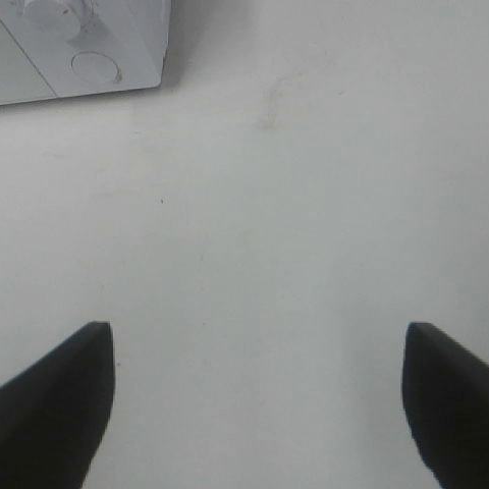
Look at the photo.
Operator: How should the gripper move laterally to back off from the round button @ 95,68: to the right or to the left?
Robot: right
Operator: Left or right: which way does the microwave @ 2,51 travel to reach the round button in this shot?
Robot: right
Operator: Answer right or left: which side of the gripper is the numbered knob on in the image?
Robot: left
